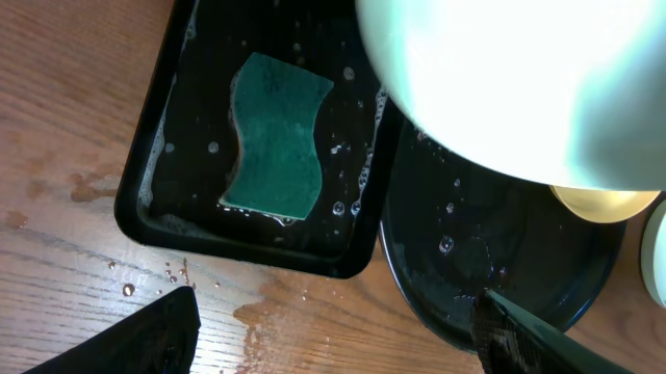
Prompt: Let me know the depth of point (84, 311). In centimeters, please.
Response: 24.1 cm.

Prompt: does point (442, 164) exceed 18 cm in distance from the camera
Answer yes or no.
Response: Yes.

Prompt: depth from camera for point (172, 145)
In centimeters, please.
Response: 25.3 cm.

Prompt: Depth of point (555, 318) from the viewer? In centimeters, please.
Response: 40.3 cm.

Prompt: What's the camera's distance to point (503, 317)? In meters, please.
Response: 0.079 m.

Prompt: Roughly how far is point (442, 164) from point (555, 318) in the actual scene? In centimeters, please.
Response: 24.6 cm.

